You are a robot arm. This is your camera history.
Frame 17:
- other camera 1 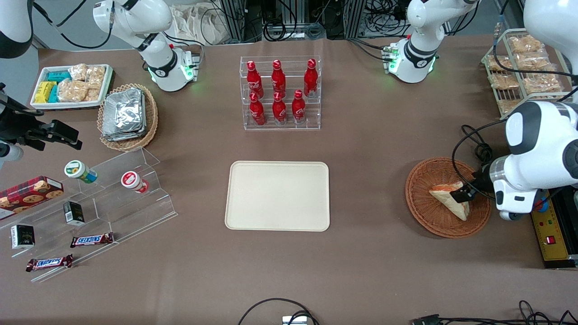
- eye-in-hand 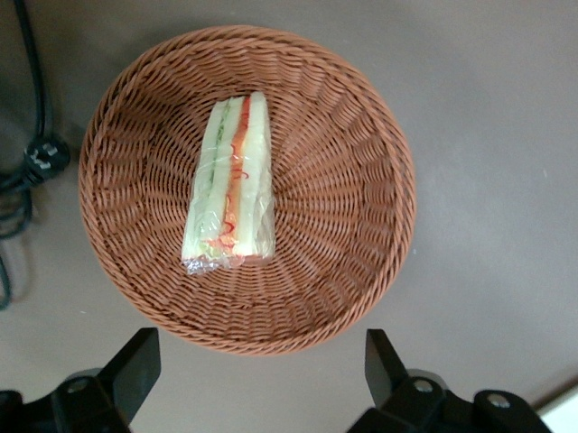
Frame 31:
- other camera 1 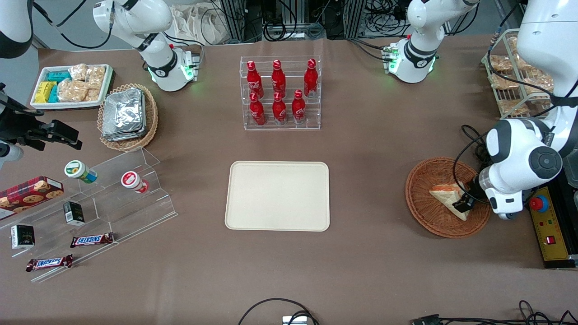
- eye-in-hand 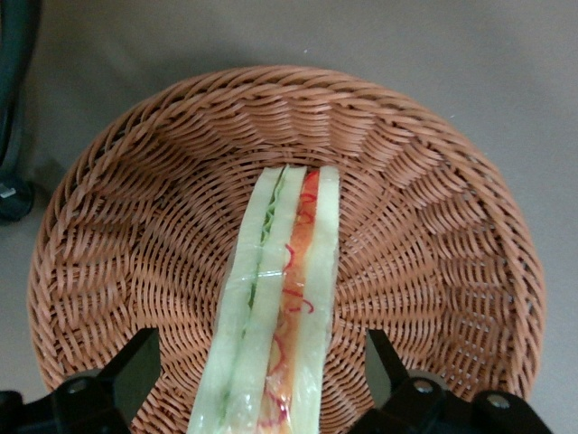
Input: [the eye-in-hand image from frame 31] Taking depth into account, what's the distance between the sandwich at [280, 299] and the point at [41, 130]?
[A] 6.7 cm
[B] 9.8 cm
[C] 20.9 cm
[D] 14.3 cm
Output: [C] 20.9 cm
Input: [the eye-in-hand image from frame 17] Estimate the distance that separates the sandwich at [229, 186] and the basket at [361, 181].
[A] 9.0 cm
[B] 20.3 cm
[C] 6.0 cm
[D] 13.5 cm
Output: [D] 13.5 cm
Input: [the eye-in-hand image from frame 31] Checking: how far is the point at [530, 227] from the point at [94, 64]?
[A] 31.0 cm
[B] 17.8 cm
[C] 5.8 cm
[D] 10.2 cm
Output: [A] 31.0 cm
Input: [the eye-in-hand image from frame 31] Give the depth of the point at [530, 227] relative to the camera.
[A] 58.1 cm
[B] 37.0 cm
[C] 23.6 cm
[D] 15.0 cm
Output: [C] 23.6 cm
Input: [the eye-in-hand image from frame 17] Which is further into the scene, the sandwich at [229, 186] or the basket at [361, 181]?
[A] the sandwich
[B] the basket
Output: [B] the basket
